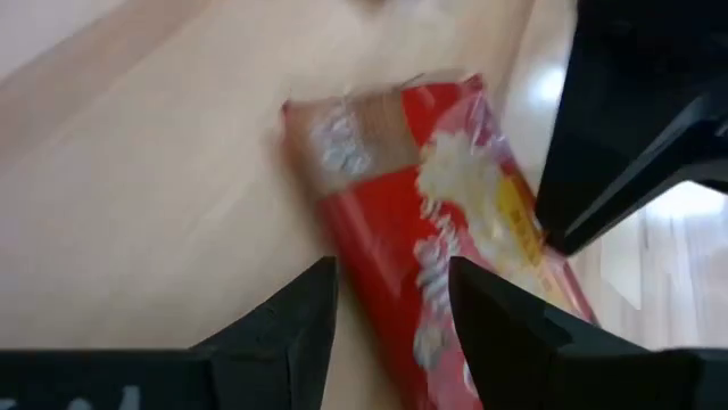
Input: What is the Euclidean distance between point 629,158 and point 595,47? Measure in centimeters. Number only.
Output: 3.8
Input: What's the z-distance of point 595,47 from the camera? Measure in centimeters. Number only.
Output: 11.9
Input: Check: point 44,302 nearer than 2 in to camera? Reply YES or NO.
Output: NO
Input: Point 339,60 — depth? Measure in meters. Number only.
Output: 0.135
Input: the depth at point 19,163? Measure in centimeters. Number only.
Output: 7.7
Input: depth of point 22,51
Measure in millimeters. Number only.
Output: 83
